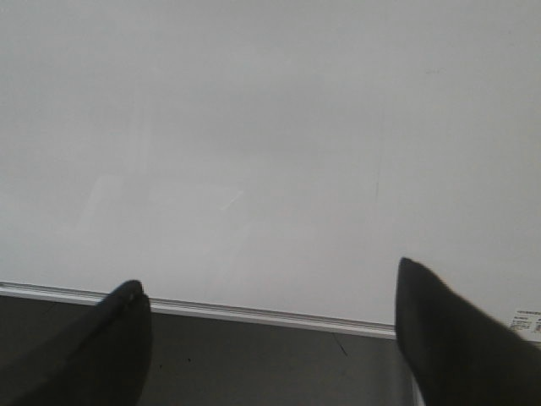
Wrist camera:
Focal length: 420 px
From the jaws, how far left or right is the whiteboard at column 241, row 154?
(A) right 0.026 m (B) left 0.026 m
(B)
How far forward until the jaws are level with the whiteboard?
(A) 0.484 m (B) 0.328 m (C) 0.150 m (D) 0.222 m
(D)
